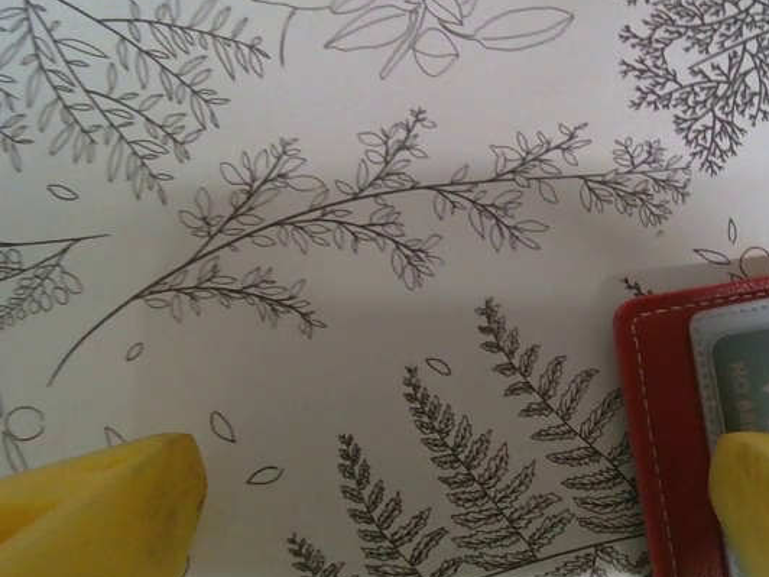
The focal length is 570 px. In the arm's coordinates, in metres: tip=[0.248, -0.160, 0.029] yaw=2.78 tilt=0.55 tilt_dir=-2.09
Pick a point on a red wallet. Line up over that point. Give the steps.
Red wallet: at (654, 321)
Where the gripper would land: (470, 433)
Offset right in the image ≈ 0.034 m
Offset up in the image ≈ 0.021 m
Image right, in the arm's axes = (cos(yaw), sin(yaw)) = (cos(2.78), sin(2.78)) = (-0.935, 0.354)
Image up, in the arm's axes = (-sin(yaw), cos(yaw)) = (-0.354, -0.935)
Move = offset right × image right + offset up × image up = 0.034 × (-0.935, 0.354) + 0.021 × (-0.354, -0.935) = (-0.039, -0.008) m
Target = tip + move = (0.248, -0.160) + (-0.039, -0.008) = (0.209, -0.168) m
Length of the move = √((-0.039)² + (-0.008)²) = 0.040 m
Lined up before the move (within 0.02 m)? 0.040 ≥ 0.02, so no
